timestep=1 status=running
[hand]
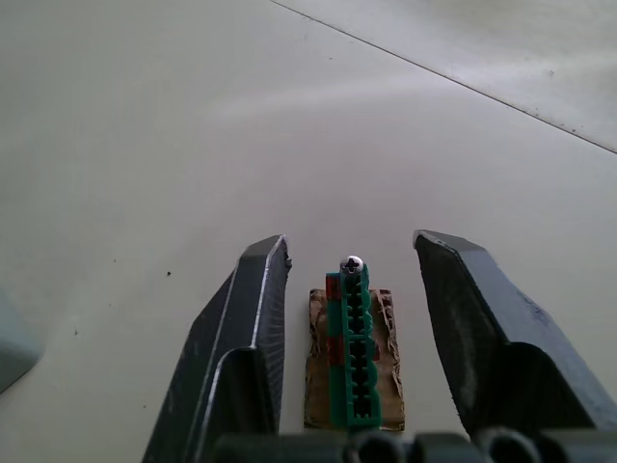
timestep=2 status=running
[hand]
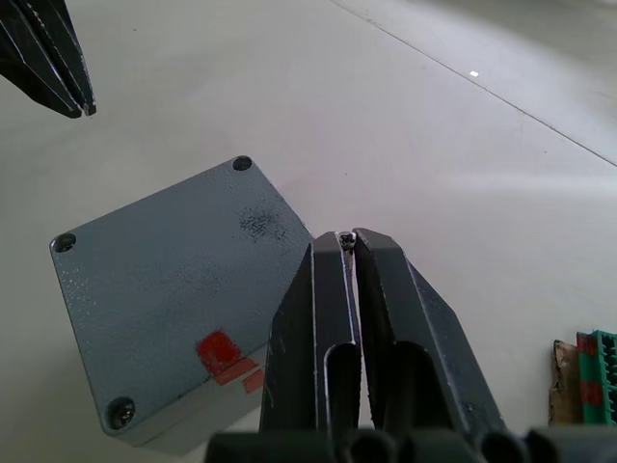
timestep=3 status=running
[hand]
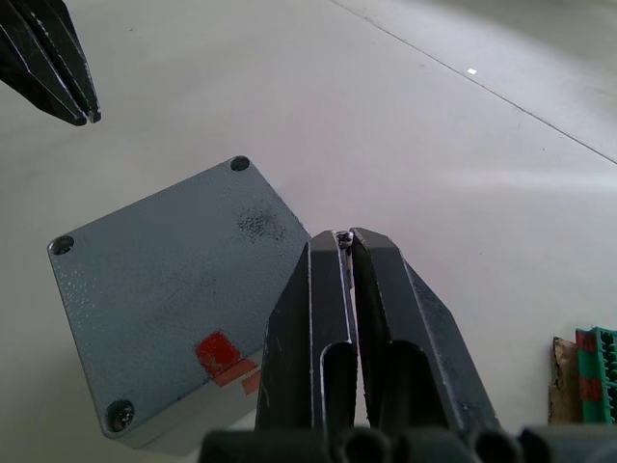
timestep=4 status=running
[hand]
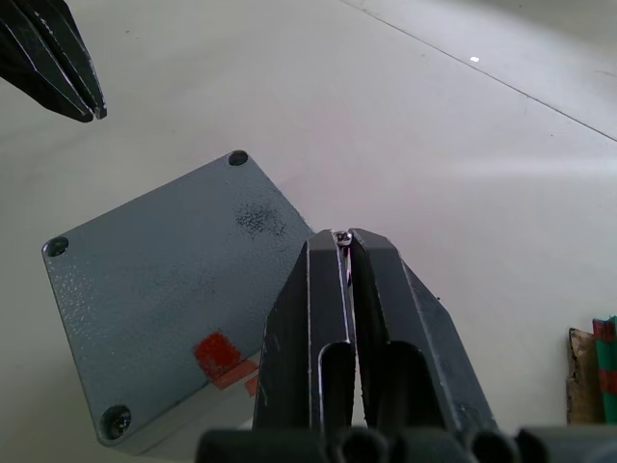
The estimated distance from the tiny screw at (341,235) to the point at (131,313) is 6 centimetres.
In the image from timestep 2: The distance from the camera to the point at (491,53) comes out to 29 centimetres.
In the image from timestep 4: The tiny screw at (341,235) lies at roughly 11 centimetres from the camera.
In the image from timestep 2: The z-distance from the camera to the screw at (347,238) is 10 centimetres.
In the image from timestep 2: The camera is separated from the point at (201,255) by 12 centimetres.
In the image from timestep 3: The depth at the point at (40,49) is 12 centimetres.
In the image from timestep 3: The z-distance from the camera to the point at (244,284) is 11 centimetres.
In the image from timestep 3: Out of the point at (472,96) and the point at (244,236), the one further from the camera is the point at (472,96).
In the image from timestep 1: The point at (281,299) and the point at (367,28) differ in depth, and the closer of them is the point at (281,299).
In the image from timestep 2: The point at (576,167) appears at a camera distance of 21 centimetres.
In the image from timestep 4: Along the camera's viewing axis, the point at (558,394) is 13 centimetres out.
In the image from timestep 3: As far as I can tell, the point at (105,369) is 10 centimetres from the camera.
